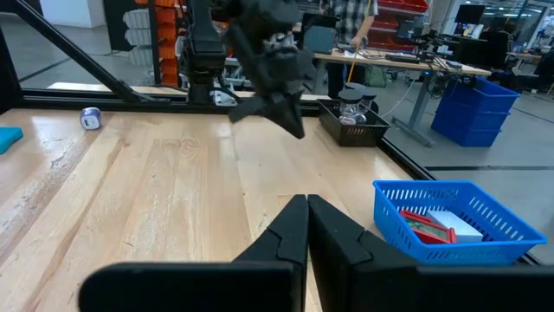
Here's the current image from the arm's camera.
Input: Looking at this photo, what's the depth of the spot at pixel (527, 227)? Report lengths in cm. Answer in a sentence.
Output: The camera is separated from the spot at pixel (527, 227) by 30.3 cm.
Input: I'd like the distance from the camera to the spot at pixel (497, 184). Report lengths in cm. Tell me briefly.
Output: The depth of the spot at pixel (497, 184) is 228.6 cm.
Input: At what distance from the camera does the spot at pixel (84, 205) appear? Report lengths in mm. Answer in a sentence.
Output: The spot at pixel (84, 205) has a depth from the camera of 337 mm.
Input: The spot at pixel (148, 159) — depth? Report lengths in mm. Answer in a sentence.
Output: In camera coordinates, the spot at pixel (148, 159) has a depth of 445 mm.
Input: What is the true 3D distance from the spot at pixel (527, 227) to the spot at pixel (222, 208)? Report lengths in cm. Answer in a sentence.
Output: The estimated distance from the spot at pixel (222, 208) to the spot at pixel (527, 227) is 35.2 cm.
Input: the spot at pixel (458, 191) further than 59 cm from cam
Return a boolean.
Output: false
